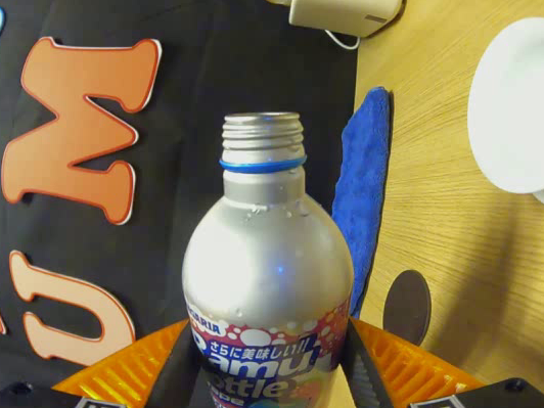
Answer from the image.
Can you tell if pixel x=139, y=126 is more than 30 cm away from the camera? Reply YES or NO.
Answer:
YES.
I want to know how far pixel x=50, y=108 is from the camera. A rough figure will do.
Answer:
Roughly 50 cm.
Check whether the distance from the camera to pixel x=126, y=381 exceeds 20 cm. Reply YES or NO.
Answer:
NO.
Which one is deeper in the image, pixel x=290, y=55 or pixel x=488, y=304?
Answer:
Probably pixel x=290, y=55.
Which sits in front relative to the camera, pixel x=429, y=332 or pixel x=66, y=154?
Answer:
Pixel x=429, y=332 is closer to the camera.
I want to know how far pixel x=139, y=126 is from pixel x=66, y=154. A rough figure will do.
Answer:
I get 15 cm.
